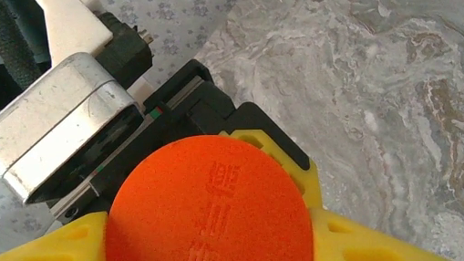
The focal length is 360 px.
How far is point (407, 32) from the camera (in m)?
0.491
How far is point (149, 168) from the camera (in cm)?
8.9
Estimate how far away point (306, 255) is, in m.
0.072
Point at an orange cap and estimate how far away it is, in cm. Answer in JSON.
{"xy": [211, 233], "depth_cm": 8.1}
